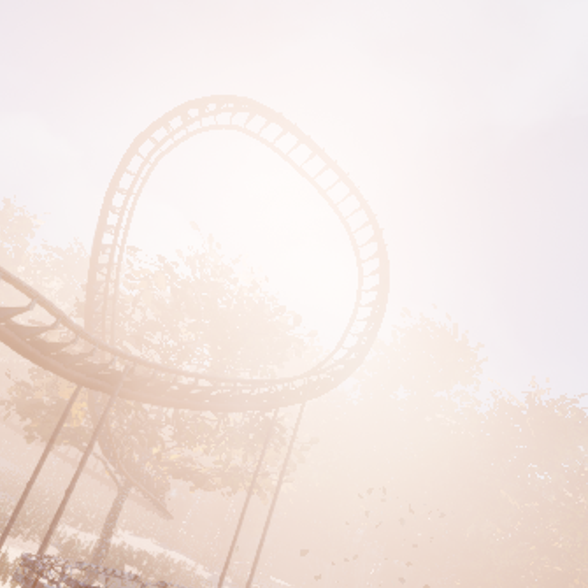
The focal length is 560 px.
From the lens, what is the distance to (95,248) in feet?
84.0

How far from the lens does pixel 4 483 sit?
4914 centimetres

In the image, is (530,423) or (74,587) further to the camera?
(530,423)

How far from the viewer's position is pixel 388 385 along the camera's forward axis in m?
78.3

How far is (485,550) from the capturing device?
55.8 meters

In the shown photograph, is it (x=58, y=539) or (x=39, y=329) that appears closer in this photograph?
(x=39, y=329)

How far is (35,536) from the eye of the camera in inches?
1520

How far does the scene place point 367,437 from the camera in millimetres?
70430

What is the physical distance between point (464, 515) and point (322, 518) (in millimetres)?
17560

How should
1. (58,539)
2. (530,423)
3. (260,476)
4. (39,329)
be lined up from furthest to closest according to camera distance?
(530,423) → (58,539) → (260,476) → (39,329)

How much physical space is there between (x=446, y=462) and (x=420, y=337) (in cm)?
1937

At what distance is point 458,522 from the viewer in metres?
62.5

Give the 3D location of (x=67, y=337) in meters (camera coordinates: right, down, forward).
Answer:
(-11.73, 2.54, 30.83)

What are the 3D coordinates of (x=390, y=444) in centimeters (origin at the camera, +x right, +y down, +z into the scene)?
(1242, 1932, 6859)

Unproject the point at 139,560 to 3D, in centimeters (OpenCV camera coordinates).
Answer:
(-1212, 2173, 4544)

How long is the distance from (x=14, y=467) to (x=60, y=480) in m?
6.11

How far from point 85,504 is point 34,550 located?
2736 centimetres

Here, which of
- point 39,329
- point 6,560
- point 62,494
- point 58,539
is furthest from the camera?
point 62,494

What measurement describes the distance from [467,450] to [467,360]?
12.1 meters

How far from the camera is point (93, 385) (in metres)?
18.0

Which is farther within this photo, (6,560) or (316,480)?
(316,480)

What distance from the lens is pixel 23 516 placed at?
3857 cm

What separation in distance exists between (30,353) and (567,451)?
244ft
